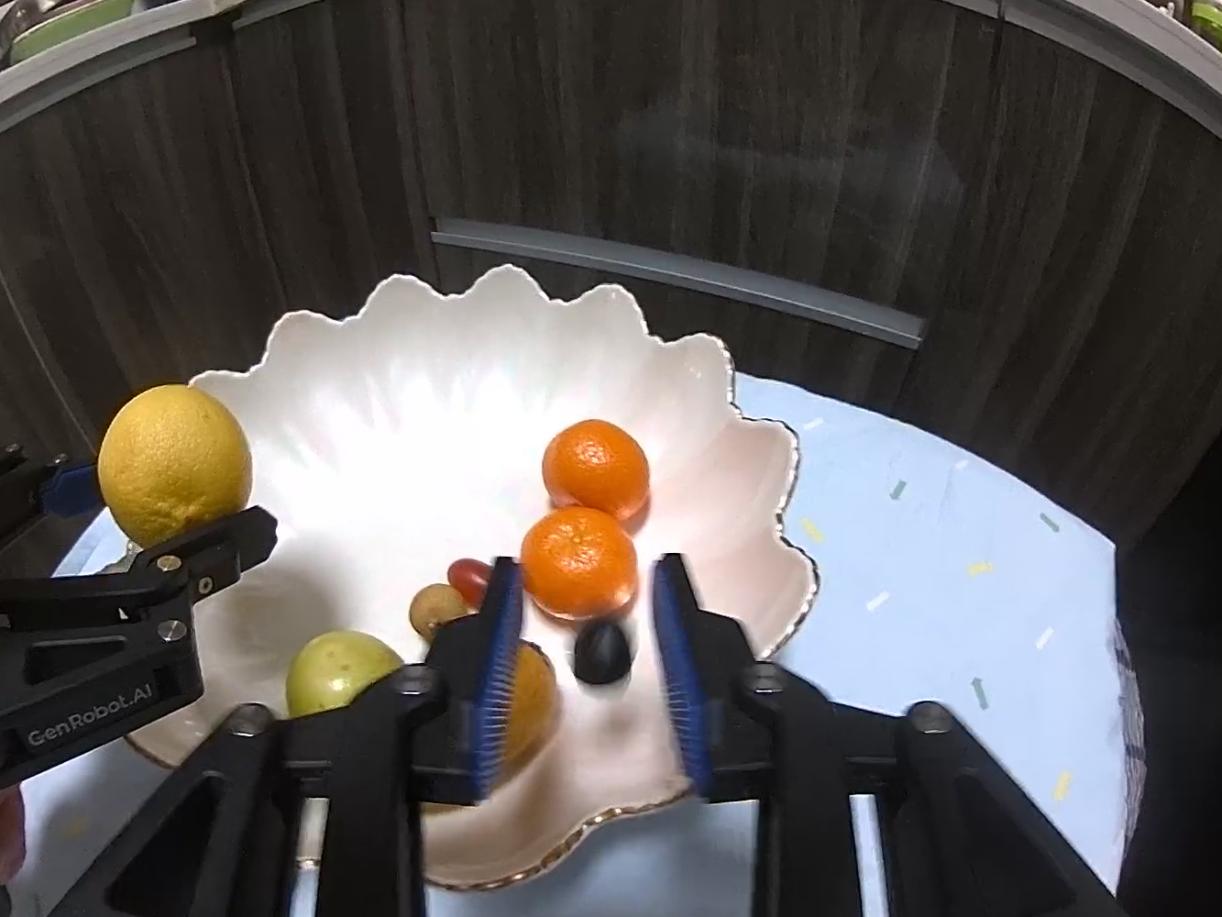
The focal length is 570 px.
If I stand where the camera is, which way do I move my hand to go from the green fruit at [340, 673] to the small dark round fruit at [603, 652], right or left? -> right
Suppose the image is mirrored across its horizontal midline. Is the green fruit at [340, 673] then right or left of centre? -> left
